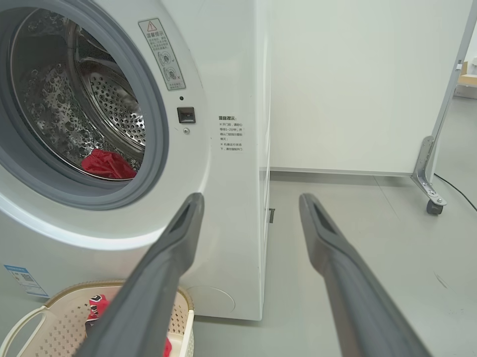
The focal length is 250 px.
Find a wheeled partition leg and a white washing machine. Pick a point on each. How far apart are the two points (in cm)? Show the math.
Wheeled partition leg: pixel (437, 202), depth: about 77.4 cm
White washing machine: pixel (59, 76), depth: about 56.5 cm
Difference in the image plane: about 111.2 cm
Depth difference = 77.4 - 56.5 = 20.9 cm
Straight-line distance = sqrt(difference in the image plane^2 + depth difference^2) = sqrt(111.2^2 + 20.9^2) = 113.1 cm
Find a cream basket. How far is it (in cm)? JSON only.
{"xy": [57, 336], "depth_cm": 42.1}
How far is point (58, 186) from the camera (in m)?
0.41
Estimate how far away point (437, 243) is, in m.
0.69
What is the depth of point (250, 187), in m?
0.33
